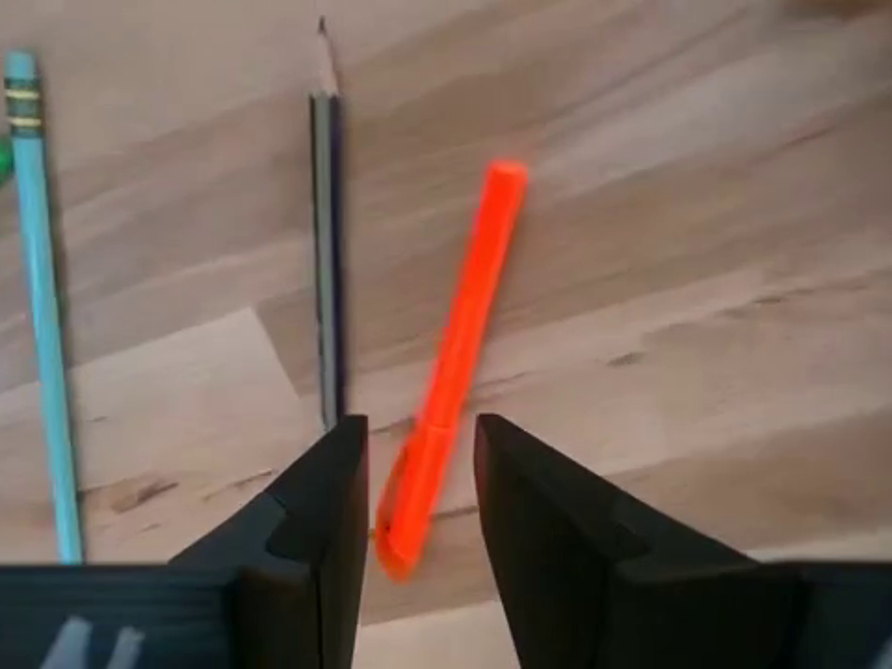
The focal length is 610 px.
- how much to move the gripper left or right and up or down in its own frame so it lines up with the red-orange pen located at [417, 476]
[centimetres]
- 0.4 centimetres to the right; 5.3 centimetres down
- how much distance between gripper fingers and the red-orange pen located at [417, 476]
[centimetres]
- 8.6 centimetres
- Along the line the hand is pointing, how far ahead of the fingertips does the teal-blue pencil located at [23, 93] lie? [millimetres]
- 72 millimetres
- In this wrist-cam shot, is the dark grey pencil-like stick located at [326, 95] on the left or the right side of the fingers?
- left
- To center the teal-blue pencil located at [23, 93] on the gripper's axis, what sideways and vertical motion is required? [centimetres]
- 10.1 centimetres to the left; 6.0 centimetres up
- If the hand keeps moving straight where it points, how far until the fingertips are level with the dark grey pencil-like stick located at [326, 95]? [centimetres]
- 6.4 centimetres
